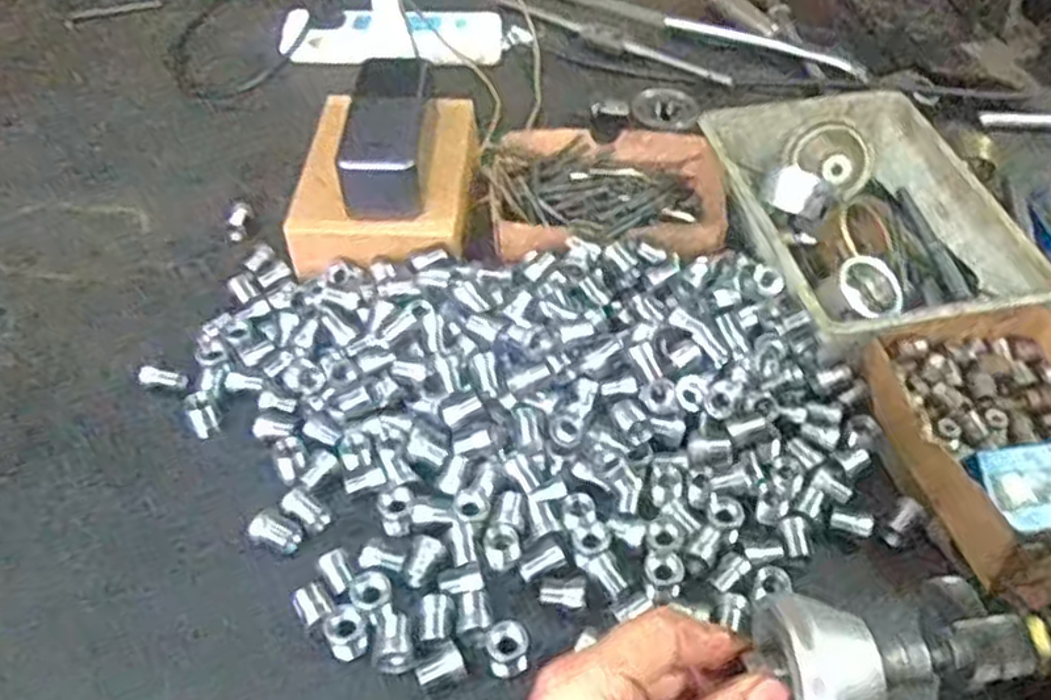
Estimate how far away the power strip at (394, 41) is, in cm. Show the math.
Edges: (280, 37), (504, 38)
Physical span ~ 21.3 cm
Apparent span = sqrt((504 - 280)**2 + (38 - 37)**2) = 224 px
Focal length ~ 920 px
Distance from the camera = focal length * physical span / apparent span = 920 * 21.3 / 224 = 87.5 cm
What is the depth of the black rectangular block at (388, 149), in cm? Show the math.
Edges: (385, 59), (377, 220)
Physical span ~ 11.6 cm
Apparent span = sqrt((385 - 377)**2 + (220 - 59)**2) = 161 px
Distance from the camera = focal length * physical span / apparent span = 920 * 11.6 / 161 = 66.3 cm
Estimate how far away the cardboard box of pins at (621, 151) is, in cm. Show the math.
Edges: (492, 215), (728, 209)
Physical span ~ 18.0 cm
Apparent span = sqrt((728 - 492)**2 + (215 - 209)**2) = 236 px
Distance from the camera = focal length * physical span / apparent span = 920 * 18.0 / 236 = 70.2 cm
